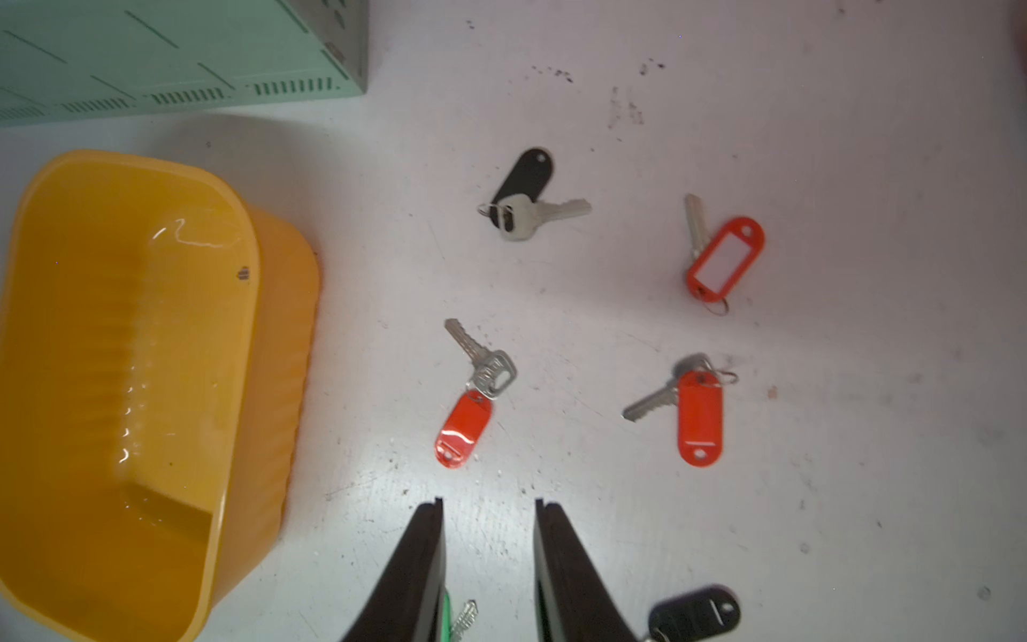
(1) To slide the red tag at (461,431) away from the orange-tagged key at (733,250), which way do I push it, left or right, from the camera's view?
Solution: left
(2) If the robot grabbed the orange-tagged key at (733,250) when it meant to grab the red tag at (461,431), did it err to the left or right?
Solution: right
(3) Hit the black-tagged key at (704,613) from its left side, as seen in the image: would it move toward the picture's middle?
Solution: no
